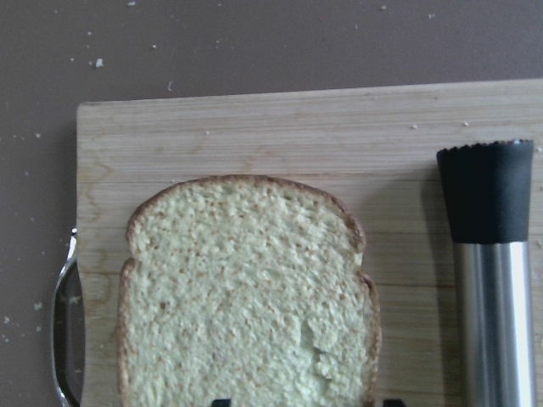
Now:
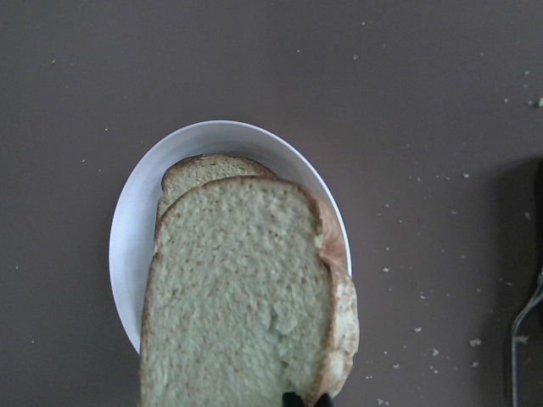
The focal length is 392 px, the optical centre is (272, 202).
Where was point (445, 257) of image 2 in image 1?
[17, 219]
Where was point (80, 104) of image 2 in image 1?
out of view
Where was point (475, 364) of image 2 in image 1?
[39, 328]
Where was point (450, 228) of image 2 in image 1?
[21, 189]
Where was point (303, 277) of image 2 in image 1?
moved
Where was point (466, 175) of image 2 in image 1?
[36, 135]
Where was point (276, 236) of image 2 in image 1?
moved
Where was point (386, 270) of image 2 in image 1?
out of view
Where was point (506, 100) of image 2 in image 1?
[69, 59]
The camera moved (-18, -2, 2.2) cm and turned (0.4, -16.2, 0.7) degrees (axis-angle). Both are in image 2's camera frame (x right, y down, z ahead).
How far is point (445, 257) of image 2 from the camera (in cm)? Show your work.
In image 1: (17, 219)
Lens distortion: small
Without the rotation = (17, 219) rotated by (-0.4, 16.2, -0.7) degrees = (153, 222)
Disparity in x = 153 - 445 = -292 px
Pixels from centre = 153 - 272 = -119 px
Depth = (focal length * move right - pixels from centre * move ahead) / disparity = (392 * (-18) - (-119) * 2.2) / (-292) = (-7056 - (-261.8)) / (-292) = -6794.2 / (-292) = 23.3 cm
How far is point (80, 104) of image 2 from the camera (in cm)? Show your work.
In image 1: out of view, so can't triangulate
Depth ~ 38.1 cm
